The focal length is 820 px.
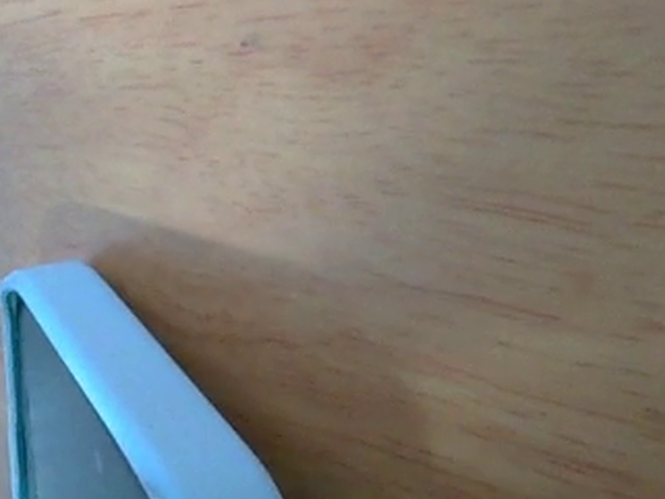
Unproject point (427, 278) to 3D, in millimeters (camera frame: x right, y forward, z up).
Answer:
(9, 77, -3)

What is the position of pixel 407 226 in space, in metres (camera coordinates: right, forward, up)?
(0.007, 0.078, 0.002)

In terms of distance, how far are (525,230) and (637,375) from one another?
0.047 feet

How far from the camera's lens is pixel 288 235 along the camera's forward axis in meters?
0.089

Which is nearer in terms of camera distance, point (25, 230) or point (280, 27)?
point (280, 27)

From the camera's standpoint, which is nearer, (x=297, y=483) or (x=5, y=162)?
(x=297, y=483)

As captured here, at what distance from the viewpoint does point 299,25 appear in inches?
3.19

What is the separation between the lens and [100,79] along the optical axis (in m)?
0.108

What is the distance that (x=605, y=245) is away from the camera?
6.5 cm

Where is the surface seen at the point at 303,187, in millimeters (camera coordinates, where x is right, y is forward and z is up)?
(-3, 86, 6)

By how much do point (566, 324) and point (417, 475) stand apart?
0.025m

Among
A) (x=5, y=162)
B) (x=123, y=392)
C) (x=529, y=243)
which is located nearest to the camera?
(x=529, y=243)

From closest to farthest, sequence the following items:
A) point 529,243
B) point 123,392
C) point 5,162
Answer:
1. point 529,243
2. point 123,392
3. point 5,162

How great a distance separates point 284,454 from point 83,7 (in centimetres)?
6.3

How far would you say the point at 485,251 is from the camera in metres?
0.072

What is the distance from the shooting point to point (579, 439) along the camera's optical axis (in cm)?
7.0

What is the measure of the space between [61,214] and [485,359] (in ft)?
0.249

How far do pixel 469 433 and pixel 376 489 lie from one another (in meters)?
0.016

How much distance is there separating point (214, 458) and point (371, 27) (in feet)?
0.154

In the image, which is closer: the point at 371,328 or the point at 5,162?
the point at 371,328

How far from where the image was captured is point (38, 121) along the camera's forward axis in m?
0.122

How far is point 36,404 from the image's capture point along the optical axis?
0.403 feet

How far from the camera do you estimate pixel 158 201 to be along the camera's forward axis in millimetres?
104
